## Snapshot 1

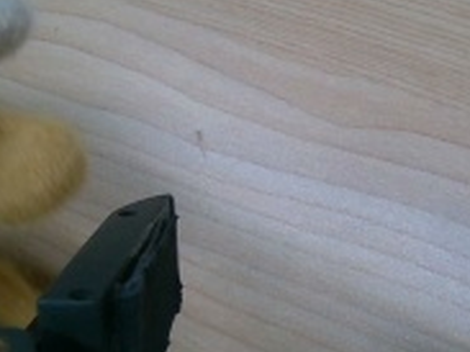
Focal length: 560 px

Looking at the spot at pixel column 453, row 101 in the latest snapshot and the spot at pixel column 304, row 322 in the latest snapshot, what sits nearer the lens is the spot at pixel column 304, row 322 in the latest snapshot.
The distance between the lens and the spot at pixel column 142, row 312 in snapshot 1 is 7 cm.
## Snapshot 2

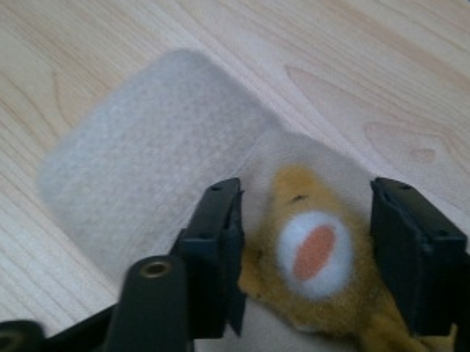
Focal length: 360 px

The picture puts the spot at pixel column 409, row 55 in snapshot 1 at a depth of 17 cm.
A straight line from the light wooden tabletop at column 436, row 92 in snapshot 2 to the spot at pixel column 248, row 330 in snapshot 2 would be 11 cm long.
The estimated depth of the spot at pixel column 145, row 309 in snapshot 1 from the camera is 8 cm.
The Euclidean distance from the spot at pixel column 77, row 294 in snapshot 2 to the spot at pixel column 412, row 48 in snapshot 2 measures 15 cm.
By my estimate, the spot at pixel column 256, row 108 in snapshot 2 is 13 cm from the camera.
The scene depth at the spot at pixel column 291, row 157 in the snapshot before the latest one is 16 cm.
